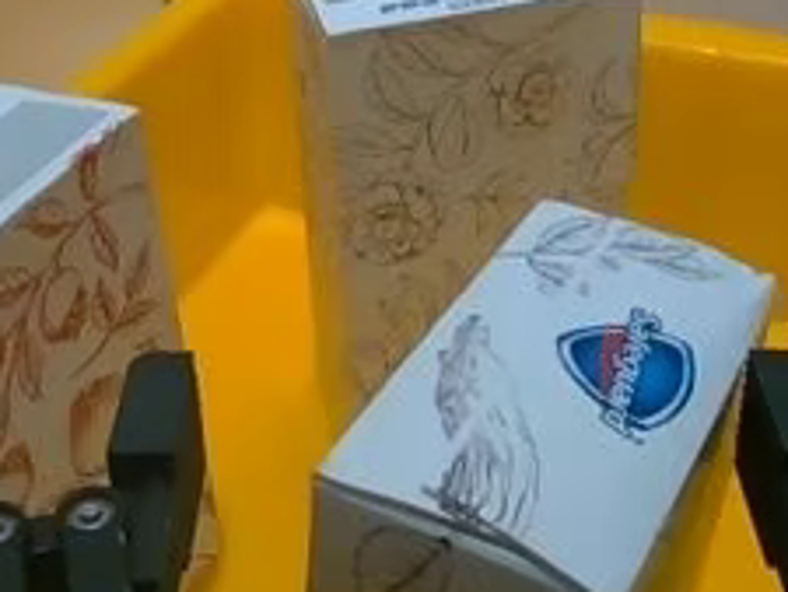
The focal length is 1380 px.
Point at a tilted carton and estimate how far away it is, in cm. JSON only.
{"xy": [544, 422], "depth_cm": 15.1}
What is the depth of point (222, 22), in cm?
33.4
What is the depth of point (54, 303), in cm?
20.4
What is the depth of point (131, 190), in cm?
21.8
